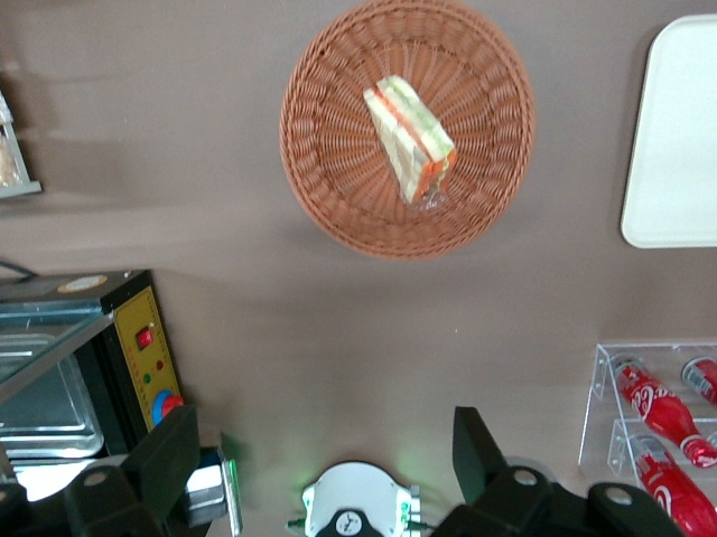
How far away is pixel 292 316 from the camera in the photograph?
0.656 m

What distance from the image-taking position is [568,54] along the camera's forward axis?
0.508 m

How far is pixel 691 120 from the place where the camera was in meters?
0.519

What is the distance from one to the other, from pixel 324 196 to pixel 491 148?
21.8 centimetres

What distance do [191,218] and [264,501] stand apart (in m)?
0.531

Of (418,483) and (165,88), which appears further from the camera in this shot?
(418,483)

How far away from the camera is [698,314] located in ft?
1.985

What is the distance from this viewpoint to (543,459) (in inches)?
27.94

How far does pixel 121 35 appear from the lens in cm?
53.9

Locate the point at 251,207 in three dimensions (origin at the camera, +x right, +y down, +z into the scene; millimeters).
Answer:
(-153, -93, 603)

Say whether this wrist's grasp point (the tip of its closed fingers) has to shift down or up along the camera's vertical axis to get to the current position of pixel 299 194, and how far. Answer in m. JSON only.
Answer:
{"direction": "up", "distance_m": 0.151}

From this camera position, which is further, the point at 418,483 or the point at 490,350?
the point at 418,483

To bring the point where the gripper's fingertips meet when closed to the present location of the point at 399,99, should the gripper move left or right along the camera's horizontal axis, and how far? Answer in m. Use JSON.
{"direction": "right", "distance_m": 0.055}

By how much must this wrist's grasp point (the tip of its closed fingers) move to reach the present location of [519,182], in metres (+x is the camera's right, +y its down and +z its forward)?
(0.198, -0.160, 0.347)

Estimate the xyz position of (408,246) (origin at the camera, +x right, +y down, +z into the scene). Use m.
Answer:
(0.060, -0.035, 0.555)

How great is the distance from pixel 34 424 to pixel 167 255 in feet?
0.973

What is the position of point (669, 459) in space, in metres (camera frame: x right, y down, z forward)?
(0.383, 0.231, 0.538)

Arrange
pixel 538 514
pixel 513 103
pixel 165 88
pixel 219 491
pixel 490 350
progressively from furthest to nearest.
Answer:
pixel 219 491
pixel 490 350
pixel 165 88
pixel 513 103
pixel 538 514

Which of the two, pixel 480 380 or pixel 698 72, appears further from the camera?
pixel 480 380

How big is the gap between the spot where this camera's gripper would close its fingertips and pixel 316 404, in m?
0.571

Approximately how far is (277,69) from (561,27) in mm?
341

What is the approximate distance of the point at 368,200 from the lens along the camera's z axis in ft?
1.884

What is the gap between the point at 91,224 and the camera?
63.0 centimetres

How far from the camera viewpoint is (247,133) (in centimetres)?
56.9

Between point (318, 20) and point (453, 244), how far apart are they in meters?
0.315

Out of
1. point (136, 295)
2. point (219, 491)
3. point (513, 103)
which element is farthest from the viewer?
point (219, 491)

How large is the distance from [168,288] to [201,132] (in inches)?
9.38
